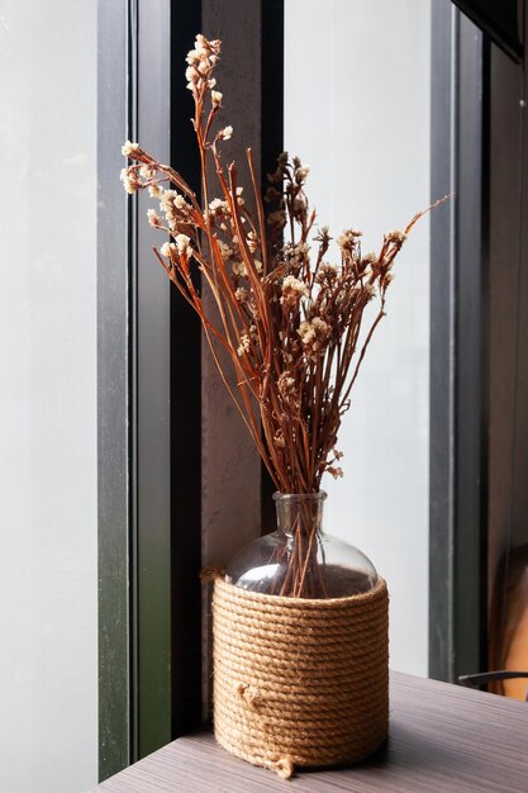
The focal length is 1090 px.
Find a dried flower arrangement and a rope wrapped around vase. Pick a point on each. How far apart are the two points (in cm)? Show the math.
Dried flower arrangement: at (270, 290), depth: about 77.1 cm
Rope wrapped around vase: at (299, 677), depth: about 75.0 cm
Difference across the image: about 26.9 cm
Depth difference = 77.1 - 75.0 = 2.1 cm
Distance = sqrt(difference across the image^2 + depth difference^2) = sqrt(26.9^2 + 2.1^2) = 27.0 cm
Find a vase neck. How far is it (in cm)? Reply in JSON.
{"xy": [299, 512], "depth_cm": 78.8}
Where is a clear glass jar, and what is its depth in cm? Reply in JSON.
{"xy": [301, 556], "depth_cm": 78.0}
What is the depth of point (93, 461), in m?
0.829
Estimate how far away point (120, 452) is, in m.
0.818
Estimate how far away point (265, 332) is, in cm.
76.8
